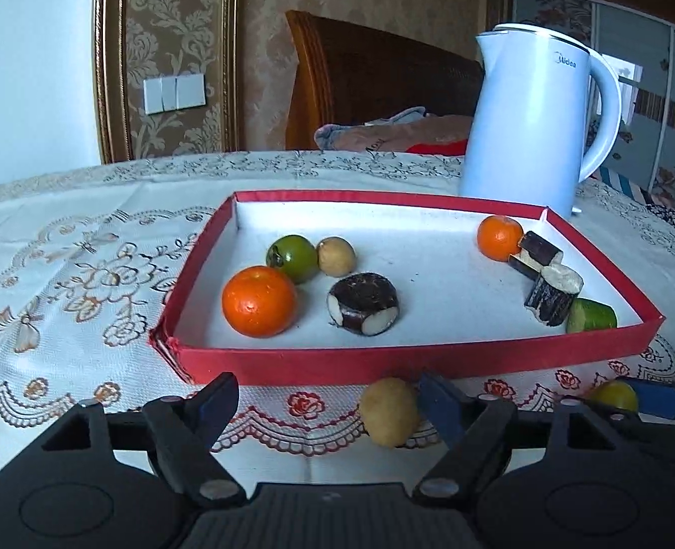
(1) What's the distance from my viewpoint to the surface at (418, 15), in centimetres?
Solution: 158.2 centimetres.
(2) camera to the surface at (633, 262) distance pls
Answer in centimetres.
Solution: 34.5 centimetres.
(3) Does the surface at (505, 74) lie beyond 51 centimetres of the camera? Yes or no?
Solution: No.
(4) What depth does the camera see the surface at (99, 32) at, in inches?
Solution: 23.3 inches.
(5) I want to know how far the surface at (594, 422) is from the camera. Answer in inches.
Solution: 2.9 inches.
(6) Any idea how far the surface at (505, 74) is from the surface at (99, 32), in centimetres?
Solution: 83.0 centimetres.
